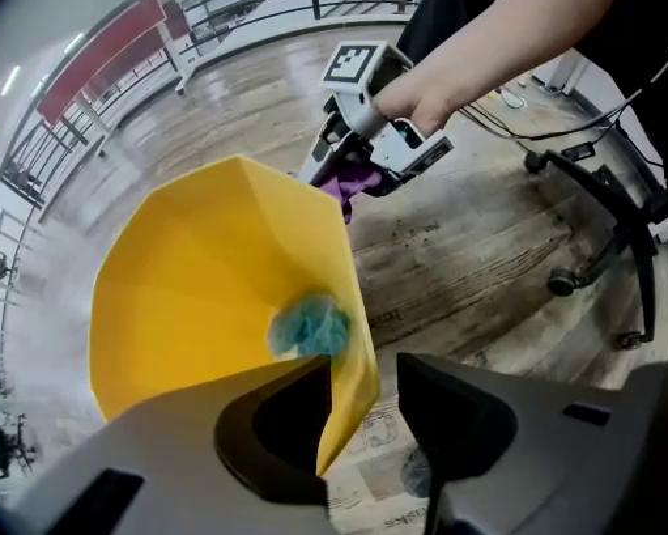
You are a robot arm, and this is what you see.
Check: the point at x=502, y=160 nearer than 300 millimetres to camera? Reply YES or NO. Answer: NO.
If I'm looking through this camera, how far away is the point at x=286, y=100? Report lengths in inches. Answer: Looks like 26.4 inches.
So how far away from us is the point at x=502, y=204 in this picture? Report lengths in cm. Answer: Maybe 38.8 centimetres.
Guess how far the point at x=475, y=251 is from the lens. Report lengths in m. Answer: The point at x=475, y=251 sits about 0.364 metres away.
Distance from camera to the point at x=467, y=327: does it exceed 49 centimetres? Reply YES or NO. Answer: NO.
